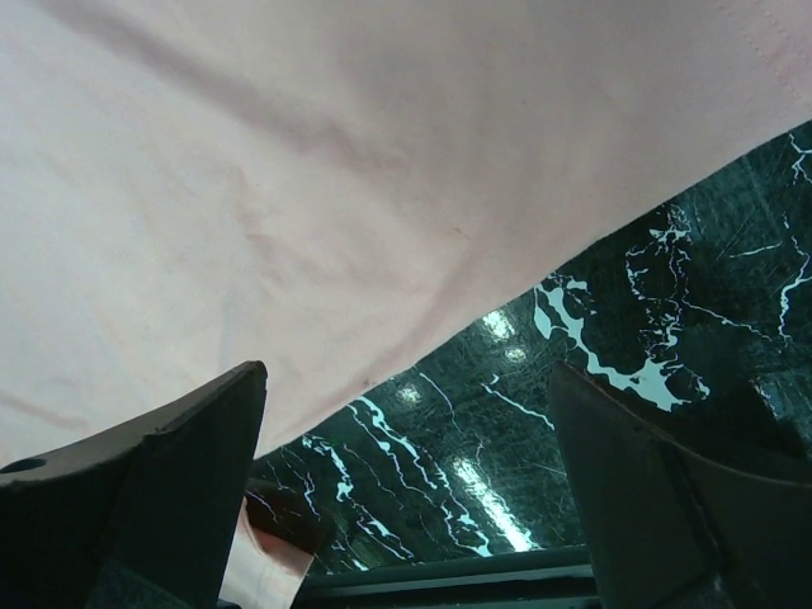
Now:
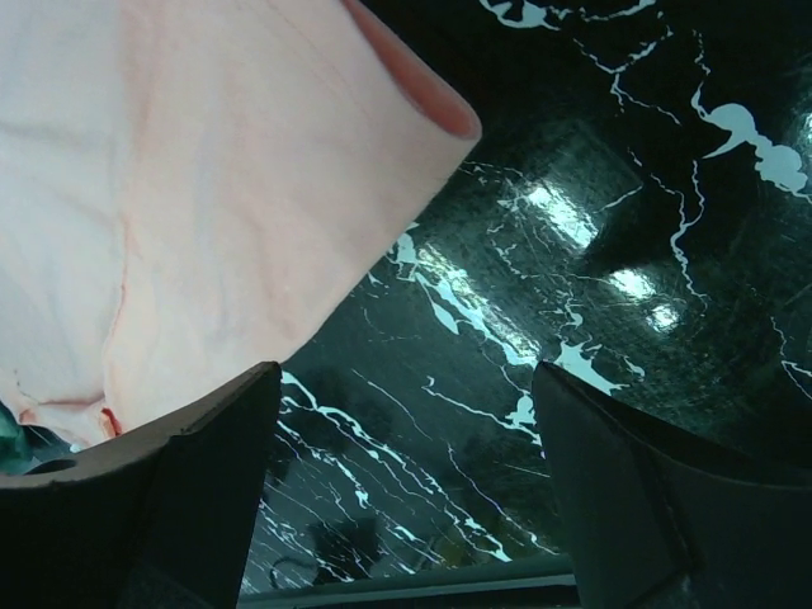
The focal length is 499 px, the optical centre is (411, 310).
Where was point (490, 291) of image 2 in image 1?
[602, 305]
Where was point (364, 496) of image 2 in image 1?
[347, 489]
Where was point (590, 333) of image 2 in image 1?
[678, 354]
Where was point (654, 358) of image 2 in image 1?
[725, 382]
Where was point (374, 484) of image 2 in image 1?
[368, 476]
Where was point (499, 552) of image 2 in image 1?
[482, 548]
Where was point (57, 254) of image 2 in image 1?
[32, 172]
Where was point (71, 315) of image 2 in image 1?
[10, 247]
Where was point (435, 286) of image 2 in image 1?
[548, 292]
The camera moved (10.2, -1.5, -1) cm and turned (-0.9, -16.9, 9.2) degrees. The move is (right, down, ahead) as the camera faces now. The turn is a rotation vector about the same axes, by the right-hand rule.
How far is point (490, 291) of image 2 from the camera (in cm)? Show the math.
Same point in image 1: (602, 305)
Lens distortion: small
Corrected for the turn = (602, 305) rotated by (0.9, 16.9, -9.2) degrees = (793, 246)
Disparity in x = 793 - 490 = 303 px
Pixels from centre = 793 - 411 = 382 px
Depth = (focal length × move right - pixels from centre × move ahead) / disparity = (499 × 10.2 - 382 × (-1)) / 303 = (5089.8 - (-382)) / 303 = 5471.8 / 303 = 18.1 cm
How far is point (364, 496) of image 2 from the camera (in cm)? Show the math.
Same point in image 1: (347, 489)
Lens distortion: small
Corrected for the turn = (347, 489) rotated by (0.9, 16.9, -9.2) degrees = (524, 479)
Disparity in x = 524 - 364 = 160 px
Pixels from centre = 524 - 411 = 113 px
Depth = (focal length × move right - pixels from centre × move ahead) / disparity = (499 × 10.2 - 113 × (-1)) / 160 = (5089.8 - (-113)) / 160 = 5202.8 / 160 = 32.5 cm
